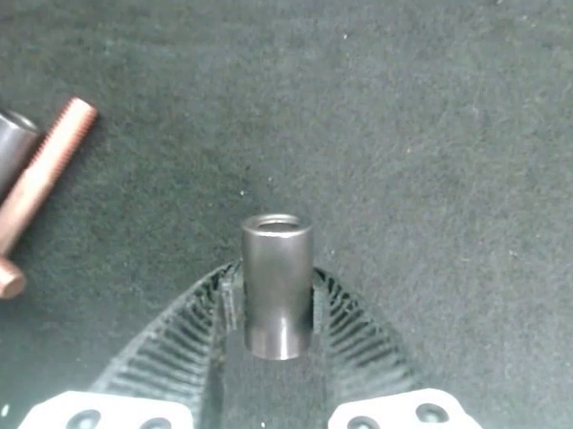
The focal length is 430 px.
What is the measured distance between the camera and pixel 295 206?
6.16 inches

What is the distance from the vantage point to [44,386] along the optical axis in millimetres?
166

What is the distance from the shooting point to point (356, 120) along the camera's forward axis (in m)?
0.154

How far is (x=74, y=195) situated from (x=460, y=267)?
143mm

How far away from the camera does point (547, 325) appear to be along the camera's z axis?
15.0cm

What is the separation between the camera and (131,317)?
162 millimetres

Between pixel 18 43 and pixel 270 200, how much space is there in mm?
114

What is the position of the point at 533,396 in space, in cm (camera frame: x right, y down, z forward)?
(8.5, 6.3, 15.1)

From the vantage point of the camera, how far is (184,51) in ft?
0.522

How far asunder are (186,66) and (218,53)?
0.013 metres

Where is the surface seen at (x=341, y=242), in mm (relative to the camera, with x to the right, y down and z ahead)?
(19, 10, 155)

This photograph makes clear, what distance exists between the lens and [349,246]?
0.155 m

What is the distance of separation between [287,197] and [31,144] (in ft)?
0.298

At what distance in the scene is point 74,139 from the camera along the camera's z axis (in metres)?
0.155

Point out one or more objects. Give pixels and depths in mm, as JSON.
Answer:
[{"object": "dark sleeve", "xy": [277, 259], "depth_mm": 109}]
